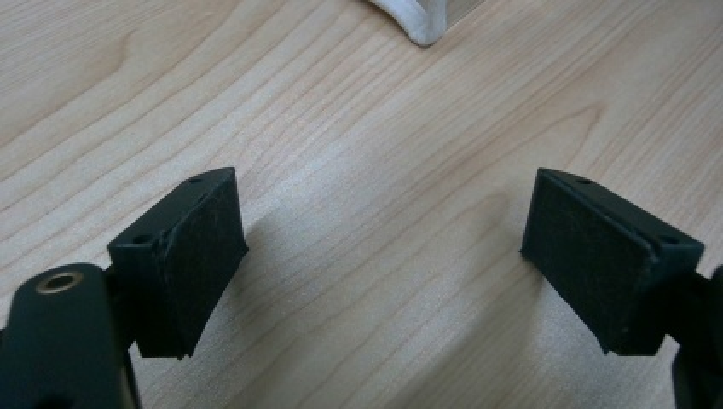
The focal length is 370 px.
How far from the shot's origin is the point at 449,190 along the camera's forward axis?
11.2 cm

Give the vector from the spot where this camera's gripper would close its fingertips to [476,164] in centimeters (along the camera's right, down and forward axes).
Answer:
(3.1, -0.8, 0.8)

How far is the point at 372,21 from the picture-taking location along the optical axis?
5.48 inches

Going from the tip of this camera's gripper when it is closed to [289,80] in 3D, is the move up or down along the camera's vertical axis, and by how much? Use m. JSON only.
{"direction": "up", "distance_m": 0.038}

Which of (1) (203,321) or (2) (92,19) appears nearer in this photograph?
(1) (203,321)

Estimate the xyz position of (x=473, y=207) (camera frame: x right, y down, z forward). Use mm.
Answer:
(33, 1, 110)

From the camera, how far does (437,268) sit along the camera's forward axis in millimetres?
102

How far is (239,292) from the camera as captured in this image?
99mm

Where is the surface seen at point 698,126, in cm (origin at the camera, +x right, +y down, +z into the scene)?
(11.3, -2.6, 12.3)

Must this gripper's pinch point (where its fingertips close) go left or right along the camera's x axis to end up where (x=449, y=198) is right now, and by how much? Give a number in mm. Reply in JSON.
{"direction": "right", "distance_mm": 21}

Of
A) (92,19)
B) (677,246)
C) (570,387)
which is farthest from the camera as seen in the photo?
(92,19)

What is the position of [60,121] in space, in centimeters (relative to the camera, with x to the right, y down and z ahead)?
(-9.8, -2.7, 11.9)

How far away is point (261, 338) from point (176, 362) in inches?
0.84

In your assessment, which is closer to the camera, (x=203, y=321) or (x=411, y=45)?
(x=203, y=321)

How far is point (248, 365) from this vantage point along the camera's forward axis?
0.09m

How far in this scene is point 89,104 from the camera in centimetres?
12.2

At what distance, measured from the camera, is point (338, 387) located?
90 millimetres

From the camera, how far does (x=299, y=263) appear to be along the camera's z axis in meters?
0.10

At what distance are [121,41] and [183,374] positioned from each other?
0.12m

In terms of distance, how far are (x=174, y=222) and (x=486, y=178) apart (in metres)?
0.09

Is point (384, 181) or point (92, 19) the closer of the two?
point (384, 181)

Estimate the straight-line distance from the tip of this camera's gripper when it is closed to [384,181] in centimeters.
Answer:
0.6

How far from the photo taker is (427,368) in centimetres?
9.2

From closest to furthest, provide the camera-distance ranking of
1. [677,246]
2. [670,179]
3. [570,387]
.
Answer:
[677,246] < [570,387] < [670,179]

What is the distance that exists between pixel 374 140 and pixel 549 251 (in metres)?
0.06

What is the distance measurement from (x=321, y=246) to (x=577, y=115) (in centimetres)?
9.6
